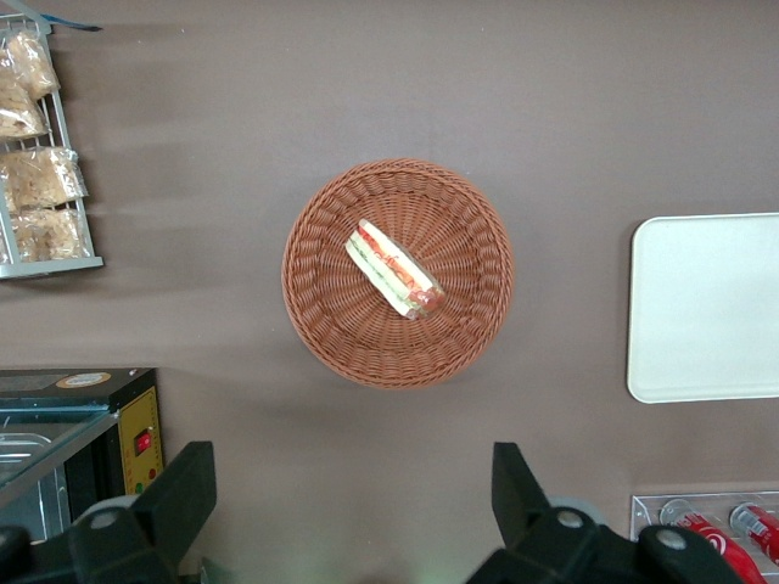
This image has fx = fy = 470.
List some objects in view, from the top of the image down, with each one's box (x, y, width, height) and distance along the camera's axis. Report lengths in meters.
gray wire basket: [0, 0, 103, 279], 0.485 m
bagged bread: [7, 30, 53, 71], 0.527 m
bagged bread: [0, 147, 86, 65], 0.543 m
brown wicker basket: [282, 159, 232, 230], 0.600 m
bagged bread: [12, 209, 77, 53], 0.550 m
white rectangular tray: [627, 213, 152, 190], 0.640 m
wrapped sandwich: [346, 219, 98, 101], 0.546 m
black yellow toaster oven: [0, 369, 163, 171], 0.470 m
red soda bottle: [660, 499, 107, 85], 0.685 m

